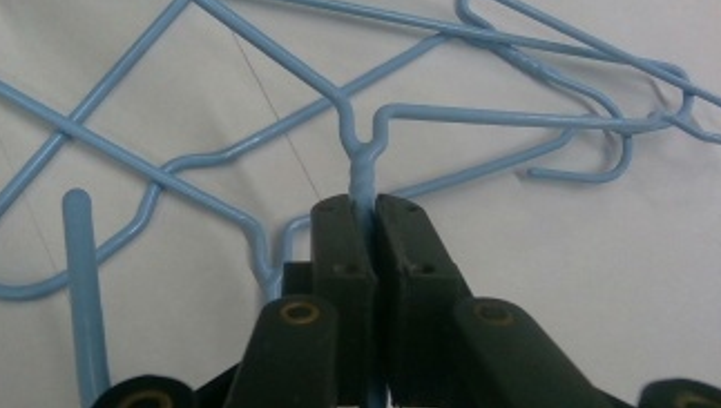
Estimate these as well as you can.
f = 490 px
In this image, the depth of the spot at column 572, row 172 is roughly 0.225 metres.
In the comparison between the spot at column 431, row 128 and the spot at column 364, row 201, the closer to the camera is the spot at column 364, row 201.
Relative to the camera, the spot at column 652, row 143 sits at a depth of 0.251 metres.
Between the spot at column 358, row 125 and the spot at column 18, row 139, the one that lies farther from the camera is the spot at column 358, row 125.
